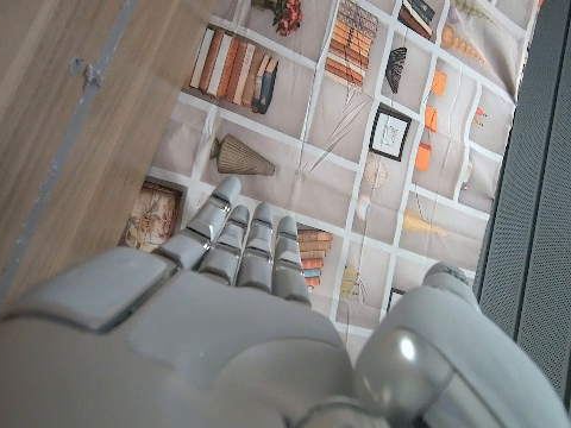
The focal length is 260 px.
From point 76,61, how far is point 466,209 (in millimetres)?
859

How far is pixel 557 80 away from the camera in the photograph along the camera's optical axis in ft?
4.73

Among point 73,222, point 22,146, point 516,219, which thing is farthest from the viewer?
point 516,219

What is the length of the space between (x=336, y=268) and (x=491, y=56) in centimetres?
74.2

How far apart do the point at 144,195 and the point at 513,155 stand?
1781 millimetres

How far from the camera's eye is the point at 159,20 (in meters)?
0.35

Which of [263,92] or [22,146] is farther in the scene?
[263,92]

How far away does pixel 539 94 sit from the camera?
4.804 ft

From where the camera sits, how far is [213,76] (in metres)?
0.56

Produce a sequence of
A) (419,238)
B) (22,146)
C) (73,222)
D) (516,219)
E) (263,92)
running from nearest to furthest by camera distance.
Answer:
(22,146)
(73,222)
(263,92)
(419,238)
(516,219)

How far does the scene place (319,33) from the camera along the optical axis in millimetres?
628

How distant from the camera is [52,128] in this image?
22.9 cm

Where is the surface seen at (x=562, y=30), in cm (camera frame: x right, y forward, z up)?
(157.5, 150.7, 96.5)

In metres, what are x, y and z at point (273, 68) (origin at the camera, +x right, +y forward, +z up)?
(-0.027, 0.595, 0.297)

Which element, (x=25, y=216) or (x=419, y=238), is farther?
(x=419, y=238)

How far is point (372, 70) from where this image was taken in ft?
2.18

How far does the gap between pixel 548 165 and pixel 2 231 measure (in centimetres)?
198.0

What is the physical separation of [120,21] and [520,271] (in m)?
1.70

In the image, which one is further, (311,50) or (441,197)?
(441,197)

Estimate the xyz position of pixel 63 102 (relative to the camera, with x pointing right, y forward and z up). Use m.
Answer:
(-0.188, 0.231, 0.087)

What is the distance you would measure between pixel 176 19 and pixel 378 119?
47.6 centimetres

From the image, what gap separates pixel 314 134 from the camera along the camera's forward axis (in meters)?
0.62

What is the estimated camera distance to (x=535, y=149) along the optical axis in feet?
4.58
